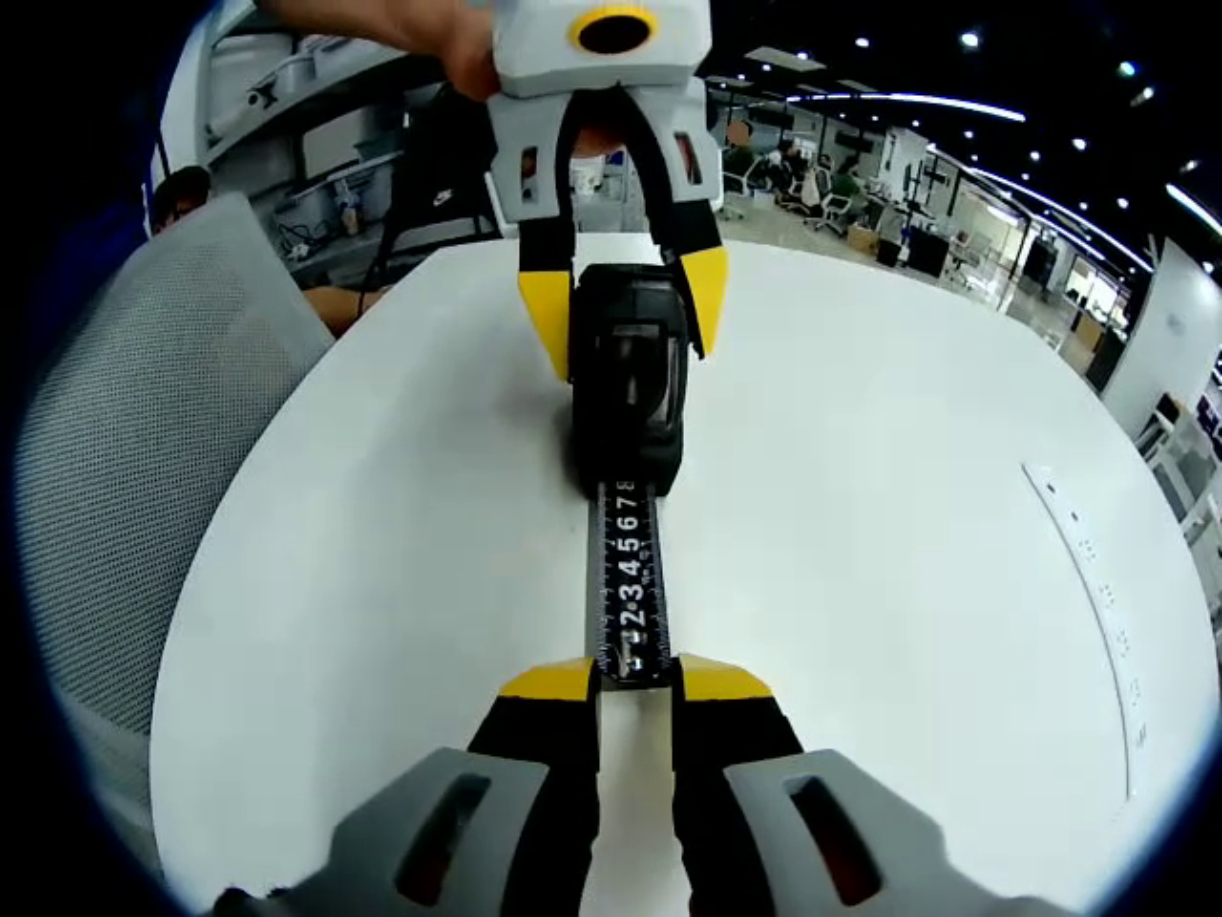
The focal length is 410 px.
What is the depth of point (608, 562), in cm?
14.4
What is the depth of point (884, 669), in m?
0.124
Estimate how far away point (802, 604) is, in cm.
14.6
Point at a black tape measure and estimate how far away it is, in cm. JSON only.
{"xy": [634, 639], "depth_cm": 12.3}
